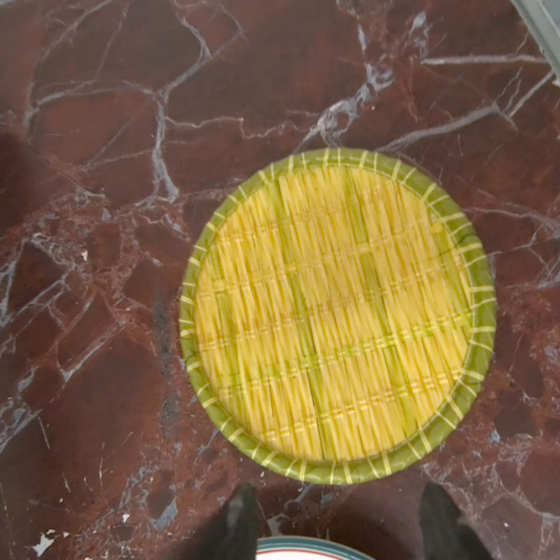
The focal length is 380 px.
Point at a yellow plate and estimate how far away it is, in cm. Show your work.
Location: (337, 313)
Edges: (179, 316), (496, 316)
Size in the image = 496 - 179 = 317 px
Physical size ≈ 18.2 cm
Depth = focal length × physical size / size in the image = 380 × 18.2 / 317 = 21.8 cm
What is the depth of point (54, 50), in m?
0.296
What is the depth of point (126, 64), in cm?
28.8
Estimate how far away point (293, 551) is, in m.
0.196
